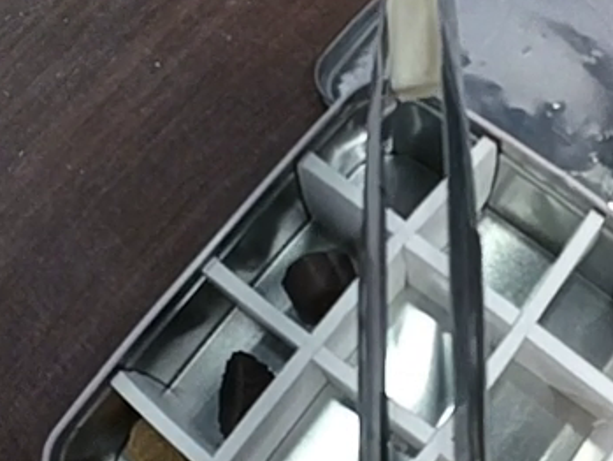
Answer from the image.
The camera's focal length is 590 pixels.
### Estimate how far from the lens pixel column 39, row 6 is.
It's 0.329 m away.

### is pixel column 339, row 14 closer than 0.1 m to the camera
no

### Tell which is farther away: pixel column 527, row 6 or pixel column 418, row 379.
The farther one is pixel column 527, row 6.

